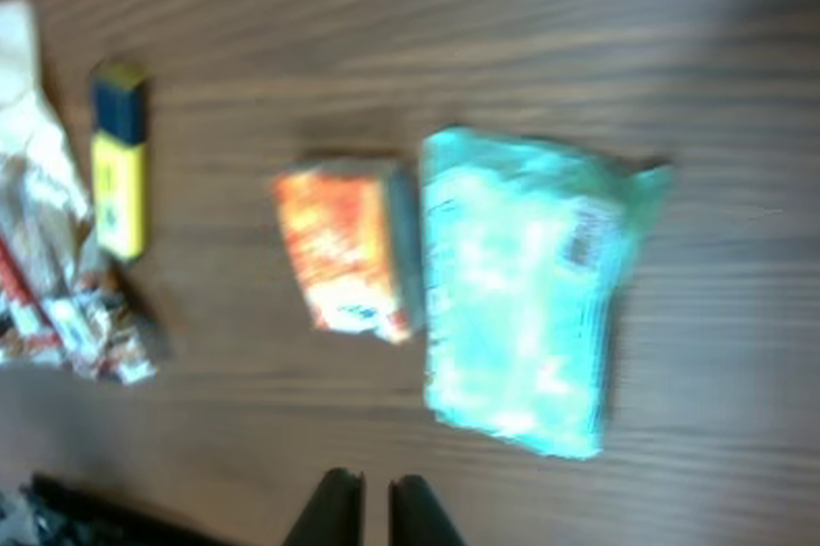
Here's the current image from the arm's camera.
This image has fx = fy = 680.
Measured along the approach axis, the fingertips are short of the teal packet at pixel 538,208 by 14.4 centimetres.
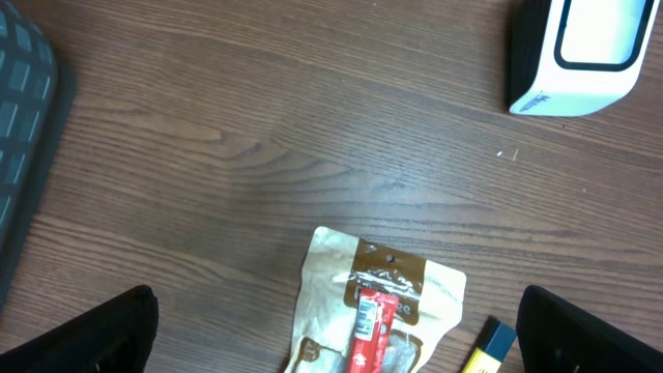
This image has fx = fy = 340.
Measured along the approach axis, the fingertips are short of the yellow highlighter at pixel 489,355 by 14.2 centimetres.
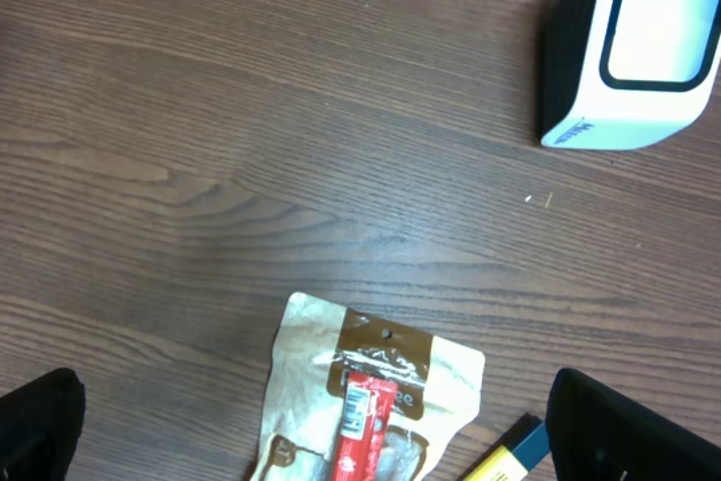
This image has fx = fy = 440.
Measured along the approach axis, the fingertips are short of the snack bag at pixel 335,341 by 18.1 centimetres.
